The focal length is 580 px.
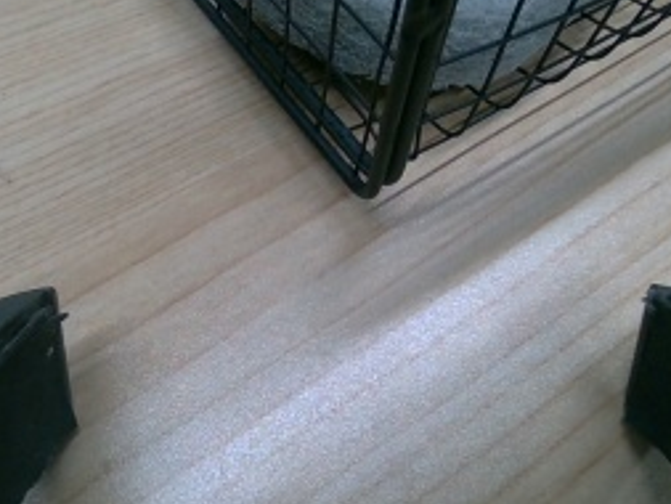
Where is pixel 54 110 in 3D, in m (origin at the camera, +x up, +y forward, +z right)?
(0.032, 0.125, -0.063)

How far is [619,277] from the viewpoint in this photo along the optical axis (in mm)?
114

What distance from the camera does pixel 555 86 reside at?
0.137 metres

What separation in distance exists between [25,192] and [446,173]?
3.44 inches

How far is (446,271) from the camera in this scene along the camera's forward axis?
0.367 ft

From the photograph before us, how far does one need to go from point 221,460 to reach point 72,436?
0.025 m

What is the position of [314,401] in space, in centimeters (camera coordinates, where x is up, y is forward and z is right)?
(-2.6, 9.8, -0.4)

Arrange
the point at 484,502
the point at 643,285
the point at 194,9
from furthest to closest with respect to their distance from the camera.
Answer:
the point at 194,9 → the point at 643,285 → the point at 484,502

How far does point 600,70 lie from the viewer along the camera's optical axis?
0.140 m

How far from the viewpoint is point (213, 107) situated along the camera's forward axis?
0.421 feet

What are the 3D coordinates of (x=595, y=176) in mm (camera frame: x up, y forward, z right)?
(16, 125, 54)

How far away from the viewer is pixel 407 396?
0.326ft

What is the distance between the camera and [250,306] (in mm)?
106

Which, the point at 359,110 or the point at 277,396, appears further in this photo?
the point at 359,110

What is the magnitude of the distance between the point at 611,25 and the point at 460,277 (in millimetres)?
81

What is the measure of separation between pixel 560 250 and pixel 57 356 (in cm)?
9.2

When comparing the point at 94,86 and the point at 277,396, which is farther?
the point at 94,86

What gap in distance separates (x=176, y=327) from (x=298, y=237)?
29 millimetres

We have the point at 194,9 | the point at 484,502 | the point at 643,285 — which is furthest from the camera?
the point at 194,9

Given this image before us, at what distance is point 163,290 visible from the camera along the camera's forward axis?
0.347 feet

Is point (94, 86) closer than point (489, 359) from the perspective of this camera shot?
No

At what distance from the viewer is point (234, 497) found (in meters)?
0.089

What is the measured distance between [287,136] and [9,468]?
0.084m
